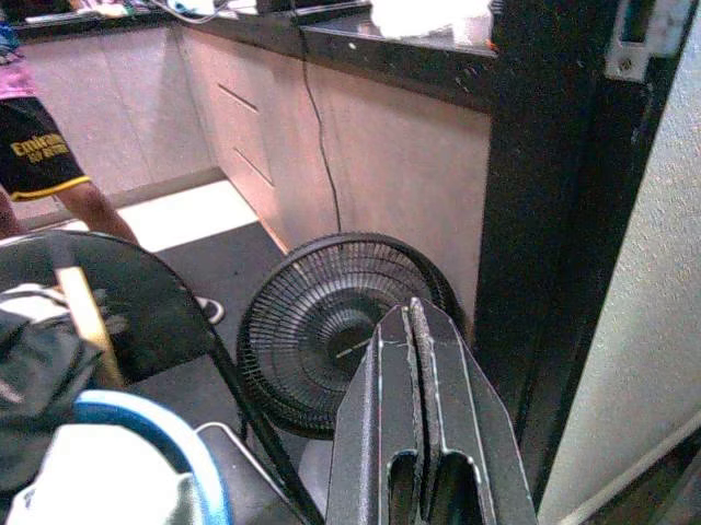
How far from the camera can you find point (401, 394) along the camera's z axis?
3.04 inches

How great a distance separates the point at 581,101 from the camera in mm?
313

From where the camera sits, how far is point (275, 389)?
64.6 cm

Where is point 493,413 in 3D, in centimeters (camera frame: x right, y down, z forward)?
(2.2, 2.5, 7.2)

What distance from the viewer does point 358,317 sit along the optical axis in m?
0.656

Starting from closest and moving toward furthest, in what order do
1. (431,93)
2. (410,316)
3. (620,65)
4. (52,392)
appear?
(410,316) → (620,65) → (52,392) → (431,93)

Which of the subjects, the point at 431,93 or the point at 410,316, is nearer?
the point at 410,316

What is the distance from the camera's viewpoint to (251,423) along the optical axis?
58.4 centimetres

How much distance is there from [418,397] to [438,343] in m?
0.012

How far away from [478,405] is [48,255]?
0.495m

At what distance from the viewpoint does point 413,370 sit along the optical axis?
82mm

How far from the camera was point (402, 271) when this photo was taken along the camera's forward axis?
2.122ft

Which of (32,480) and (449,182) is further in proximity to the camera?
(449,182)

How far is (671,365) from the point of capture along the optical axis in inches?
20.82

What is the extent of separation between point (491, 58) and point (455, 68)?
0.191ft

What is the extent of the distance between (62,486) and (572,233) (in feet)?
1.403

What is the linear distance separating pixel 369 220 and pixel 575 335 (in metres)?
0.493

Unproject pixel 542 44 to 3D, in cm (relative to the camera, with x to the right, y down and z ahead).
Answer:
(13.5, -15.8, 31.9)

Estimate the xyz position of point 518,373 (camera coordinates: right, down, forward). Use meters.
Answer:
(0.187, 0.127, 0.511)

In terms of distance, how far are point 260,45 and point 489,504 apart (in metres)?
1.138

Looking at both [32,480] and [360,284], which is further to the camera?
[360,284]

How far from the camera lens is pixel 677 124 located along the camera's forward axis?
0.945 ft

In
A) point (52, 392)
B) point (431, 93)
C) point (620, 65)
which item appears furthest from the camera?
point (431, 93)
